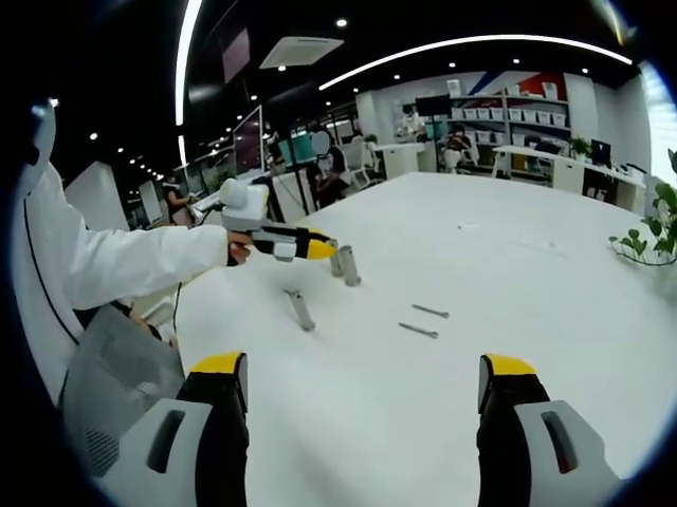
Which is further into the scene, the surface at 372,332 or the surface at 287,97?
A: the surface at 372,332
B: the surface at 287,97

B: the surface at 287,97

Which is further into the scene, the surface at 291,191 or the surface at 432,287?
A: the surface at 291,191
B: the surface at 432,287

A: the surface at 291,191

Which is further into the scene, the surface at 324,373 or the surface at 404,80?
A: the surface at 324,373
B: the surface at 404,80

B: the surface at 404,80

What's the distance from my viewpoint to the surface at 330,185?
A: 1.31m
B: 2.33m

B: 2.33m

